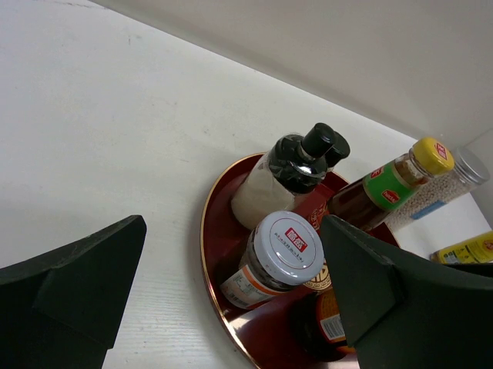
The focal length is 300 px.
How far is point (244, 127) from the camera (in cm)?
45.9
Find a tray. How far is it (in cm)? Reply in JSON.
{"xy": [259, 330], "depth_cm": 28.9}
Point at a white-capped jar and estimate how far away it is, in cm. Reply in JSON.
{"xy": [283, 257], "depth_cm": 23.0}
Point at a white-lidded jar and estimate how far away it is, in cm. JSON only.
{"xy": [470, 173], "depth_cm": 38.0}
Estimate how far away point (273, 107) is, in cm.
52.7
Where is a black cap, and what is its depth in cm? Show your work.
Pixel: (317, 142)
Edge pixels: (308, 153), (330, 128)
Span in the image = √((330 − 308)² + (153 − 128)²) = 33 px
Physical span ≈ 3.0 cm
Depth = focal length × physical span ÷ span in the image = 300 × 3.0 ÷ 33 = 27.3 cm
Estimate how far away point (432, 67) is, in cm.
61.7
